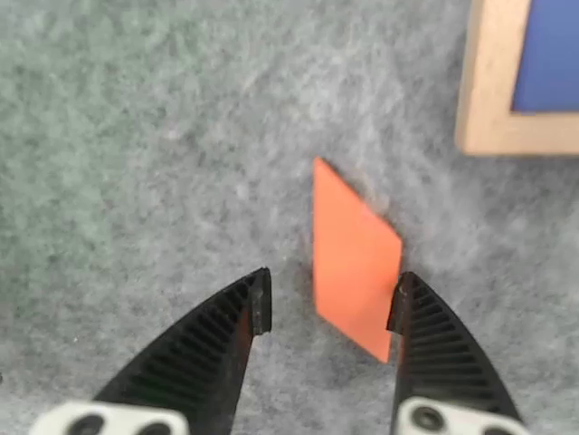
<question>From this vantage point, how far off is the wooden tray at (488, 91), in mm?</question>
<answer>Around 97 mm.</answer>
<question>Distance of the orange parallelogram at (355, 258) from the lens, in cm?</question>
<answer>Around 12.2 cm.</answer>
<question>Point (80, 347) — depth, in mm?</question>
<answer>Around 153 mm.</answer>
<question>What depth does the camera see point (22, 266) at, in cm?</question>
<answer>Around 13.8 cm.</answer>
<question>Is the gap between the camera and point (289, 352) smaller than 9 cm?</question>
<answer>Nope.</answer>
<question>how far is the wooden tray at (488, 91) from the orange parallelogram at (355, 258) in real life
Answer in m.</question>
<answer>Around 0.057 m.</answer>
